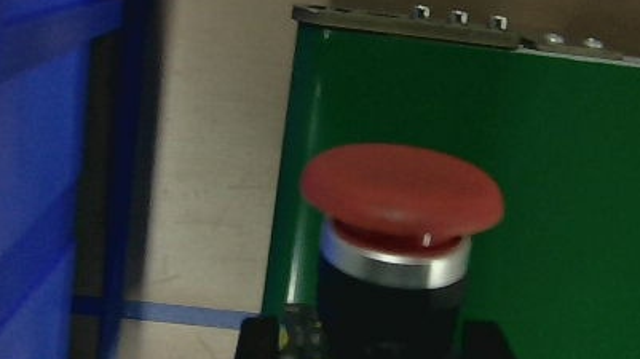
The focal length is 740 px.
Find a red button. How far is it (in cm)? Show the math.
Position in the image: (412, 197)
Edges: (305, 197), (501, 197)
Apparent span = 501 - 305 = 196 px
True span ≈ 3.6 cm
Depth = focal length × true span / apparent span = 740 × 3.6 / 196 = 13.6 cm
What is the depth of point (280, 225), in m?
0.284
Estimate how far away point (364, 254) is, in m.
0.131
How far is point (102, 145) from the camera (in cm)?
34.7
